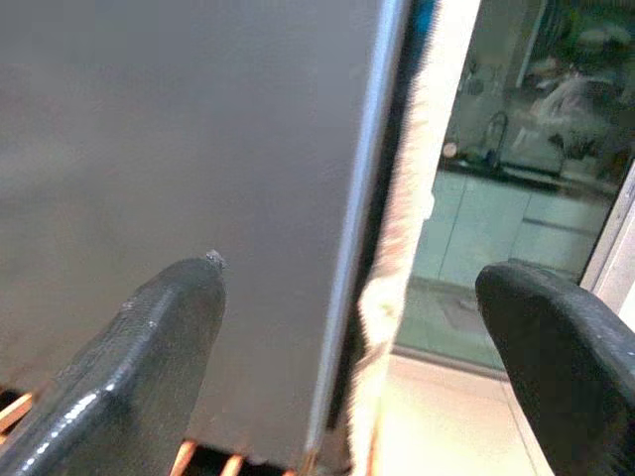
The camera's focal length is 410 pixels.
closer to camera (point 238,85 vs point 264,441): Point 238,85.
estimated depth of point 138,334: 6 cm.
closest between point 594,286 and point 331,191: Point 331,191.
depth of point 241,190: 24 cm.
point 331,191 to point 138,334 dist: 17 cm.
